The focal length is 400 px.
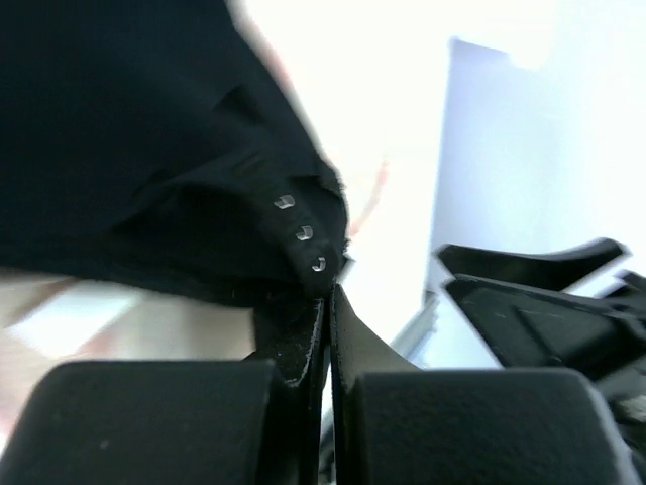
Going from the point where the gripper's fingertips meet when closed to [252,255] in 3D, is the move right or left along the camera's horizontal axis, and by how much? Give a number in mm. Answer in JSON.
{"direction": "left", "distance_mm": 26}

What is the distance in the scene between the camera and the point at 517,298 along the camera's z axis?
201mm

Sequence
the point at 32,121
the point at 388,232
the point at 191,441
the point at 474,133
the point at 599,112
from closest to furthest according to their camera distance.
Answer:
the point at 191,441
the point at 32,121
the point at 388,232
the point at 599,112
the point at 474,133

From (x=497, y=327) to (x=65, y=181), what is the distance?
0.665ft

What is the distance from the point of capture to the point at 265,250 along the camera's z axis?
5.68 inches

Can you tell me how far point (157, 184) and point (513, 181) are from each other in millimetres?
550

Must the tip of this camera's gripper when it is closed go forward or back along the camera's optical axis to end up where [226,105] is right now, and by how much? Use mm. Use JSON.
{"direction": "forward", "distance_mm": 21}

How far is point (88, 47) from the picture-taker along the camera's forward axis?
133 mm

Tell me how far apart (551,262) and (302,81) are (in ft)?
0.69

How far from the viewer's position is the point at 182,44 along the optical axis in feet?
0.53

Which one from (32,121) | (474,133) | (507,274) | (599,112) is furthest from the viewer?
(474,133)

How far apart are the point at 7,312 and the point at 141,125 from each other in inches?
3.29

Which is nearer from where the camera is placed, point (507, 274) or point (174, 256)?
point (174, 256)

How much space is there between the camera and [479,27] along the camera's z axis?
1.600 ft

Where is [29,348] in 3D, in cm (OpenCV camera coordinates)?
(-11.3, 3.9, 14.8)

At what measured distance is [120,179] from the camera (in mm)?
144

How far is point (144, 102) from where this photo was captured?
0.15 metres

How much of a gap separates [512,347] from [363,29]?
268 mm

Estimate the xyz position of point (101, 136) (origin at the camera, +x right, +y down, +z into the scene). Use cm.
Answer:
(-8.1, -3.8, 14.0)

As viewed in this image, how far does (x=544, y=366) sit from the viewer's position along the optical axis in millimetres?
204

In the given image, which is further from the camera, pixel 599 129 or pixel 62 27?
pixel 599 129

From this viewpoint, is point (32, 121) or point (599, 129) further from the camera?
point (599, 129)

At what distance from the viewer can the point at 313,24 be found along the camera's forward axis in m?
0.27

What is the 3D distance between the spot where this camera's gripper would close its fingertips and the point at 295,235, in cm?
2.7

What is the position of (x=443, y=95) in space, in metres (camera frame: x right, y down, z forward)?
(0.154, -0.199, 0.526)

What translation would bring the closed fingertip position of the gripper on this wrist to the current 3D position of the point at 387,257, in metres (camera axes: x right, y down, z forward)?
(0.071, -0.004, 0.319)

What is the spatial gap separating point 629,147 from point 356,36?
1.322ft
